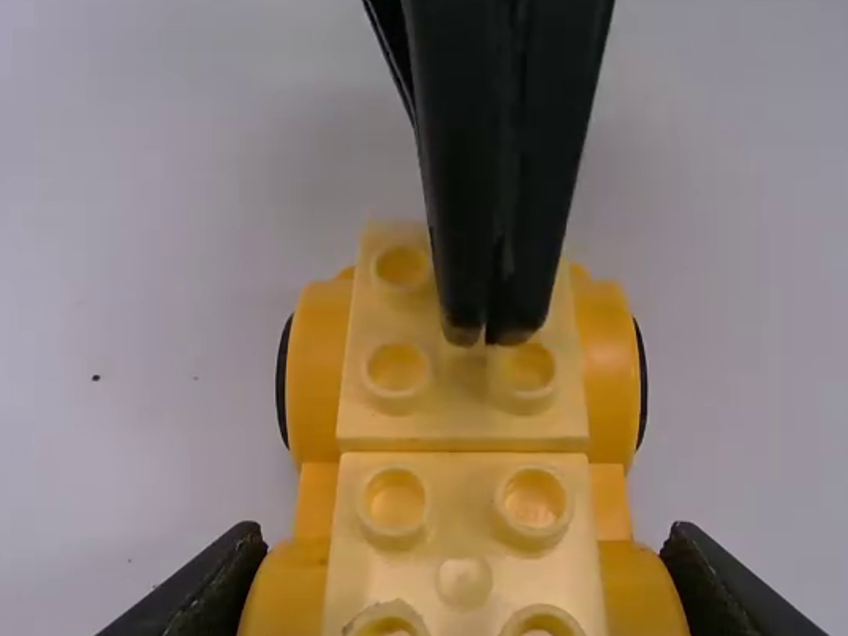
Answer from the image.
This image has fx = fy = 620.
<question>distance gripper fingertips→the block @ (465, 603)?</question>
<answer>0.028 metres</answer>
